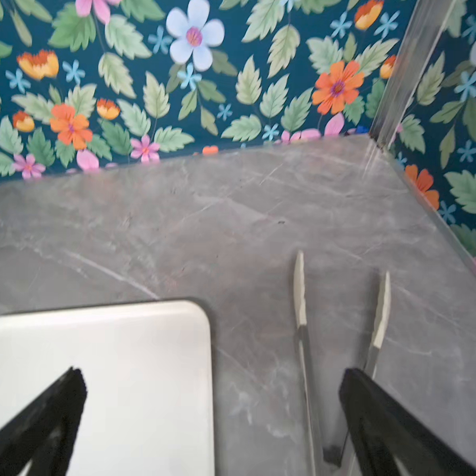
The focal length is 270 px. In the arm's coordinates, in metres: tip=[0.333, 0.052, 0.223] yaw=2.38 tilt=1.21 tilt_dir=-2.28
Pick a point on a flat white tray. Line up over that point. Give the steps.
Flat white tray: at (101, 350)
Where the gripper would land: (240, 447)
Error right in the picture ≈ -0.153 m
Error up in the picture ≈ 0.086 m
Picture right, in the arm's axes = (cos(yaw), sin(yaw)) = (cos(2.38), sin(2.38)) = (-0.724, 0.690)
Picture up, in the arm's axes = (-sin(yaw), cos(yaw)) = (-0.690, -0.724)
Move = error right * picture right + error up * picture up = -0.153 * (-0.724, 0.690) + 0.086 * (-0.690, -0.724) = (0.051, -0.168) m
Goal = tip + move = (0.333, 0.052) + (0.051, -0.168) = (0.384, -0.116) m
Distance to move = sqrt(0.051^2 + (-0.168)^2) = 0.176 m
Already lined up (within 0.02 m)? 0.176 >= 0.02, so no
